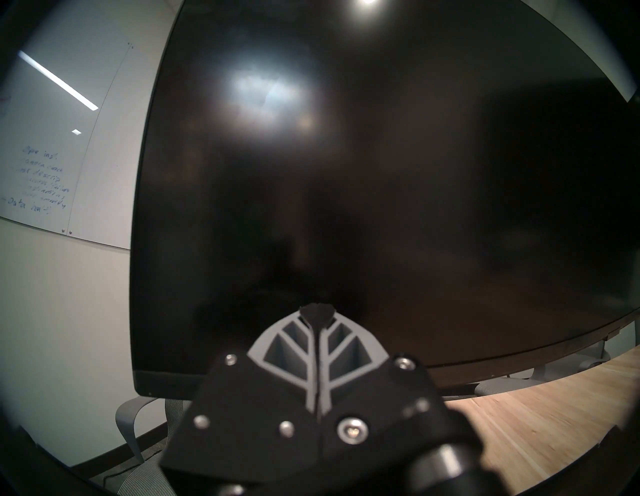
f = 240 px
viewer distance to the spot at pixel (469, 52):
158 mm.
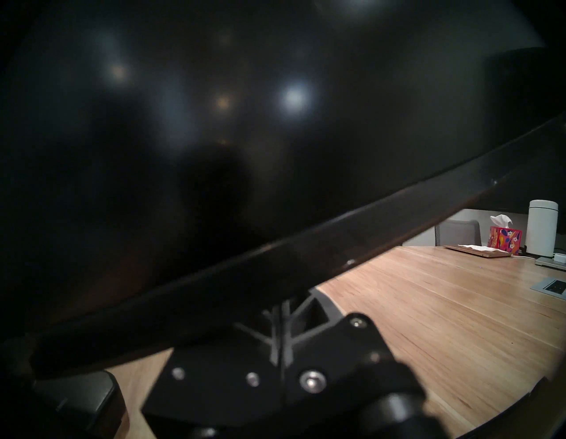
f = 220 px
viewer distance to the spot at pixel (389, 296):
319 mm.
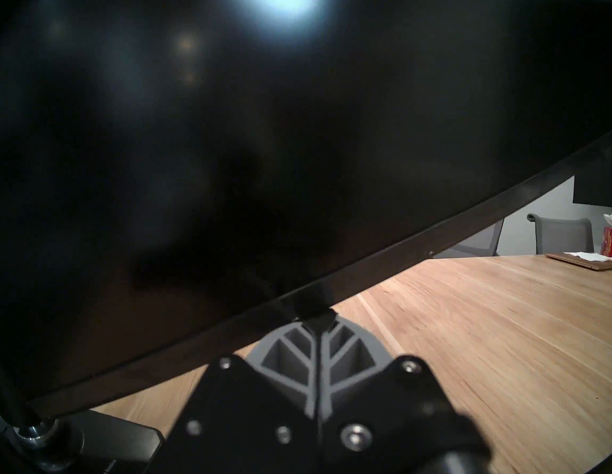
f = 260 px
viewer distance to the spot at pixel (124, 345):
94 mm.
